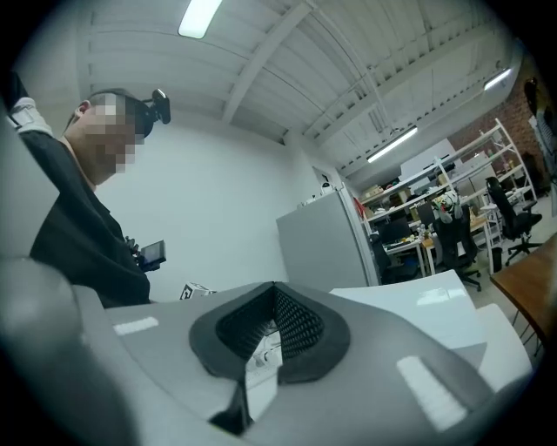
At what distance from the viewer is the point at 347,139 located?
214.5 cm

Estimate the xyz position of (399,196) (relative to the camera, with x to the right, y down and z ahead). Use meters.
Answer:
(2.712, -0.517, 2.330)

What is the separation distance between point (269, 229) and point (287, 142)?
1.41 m

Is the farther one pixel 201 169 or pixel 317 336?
pixel 201 169

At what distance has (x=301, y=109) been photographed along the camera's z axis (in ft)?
4.78

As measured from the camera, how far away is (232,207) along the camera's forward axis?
0.98 m

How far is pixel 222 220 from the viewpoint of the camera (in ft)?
2.92

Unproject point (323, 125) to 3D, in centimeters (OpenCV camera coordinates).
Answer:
(72.0, -148.3, 178.2)

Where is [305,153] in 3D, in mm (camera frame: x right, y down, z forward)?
(347, -839, 1570)

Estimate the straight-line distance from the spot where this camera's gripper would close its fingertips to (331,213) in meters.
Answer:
0.71

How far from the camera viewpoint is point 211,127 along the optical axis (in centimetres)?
112.5

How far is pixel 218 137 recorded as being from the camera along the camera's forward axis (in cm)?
113.7

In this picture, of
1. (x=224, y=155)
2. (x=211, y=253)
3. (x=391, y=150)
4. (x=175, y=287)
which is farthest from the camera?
(x=391, y=150)

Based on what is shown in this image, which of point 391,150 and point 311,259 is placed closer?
point 311,259

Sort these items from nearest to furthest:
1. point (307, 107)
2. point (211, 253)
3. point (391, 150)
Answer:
point (211, 253), point (307, 107), point (391, 150)

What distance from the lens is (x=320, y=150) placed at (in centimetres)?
204.7

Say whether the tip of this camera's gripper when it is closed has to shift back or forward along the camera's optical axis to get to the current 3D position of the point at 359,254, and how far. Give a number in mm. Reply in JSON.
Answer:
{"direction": "forward", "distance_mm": 513}

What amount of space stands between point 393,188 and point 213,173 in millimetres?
3100

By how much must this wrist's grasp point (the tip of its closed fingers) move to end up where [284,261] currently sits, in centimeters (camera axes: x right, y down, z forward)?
(5.9, 29.7, 95.9)

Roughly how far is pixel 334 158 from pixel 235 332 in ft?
10.55

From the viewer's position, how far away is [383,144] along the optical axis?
231.8cm

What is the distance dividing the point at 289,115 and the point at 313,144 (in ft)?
2.09

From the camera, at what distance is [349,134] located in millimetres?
2011

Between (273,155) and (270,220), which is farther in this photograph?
(273,155)

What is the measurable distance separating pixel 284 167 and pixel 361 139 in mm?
1968

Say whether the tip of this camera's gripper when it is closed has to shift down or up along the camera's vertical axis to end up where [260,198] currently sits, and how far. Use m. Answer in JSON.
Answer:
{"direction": "up", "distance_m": 0.246}

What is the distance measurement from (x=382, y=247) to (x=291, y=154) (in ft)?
6.76
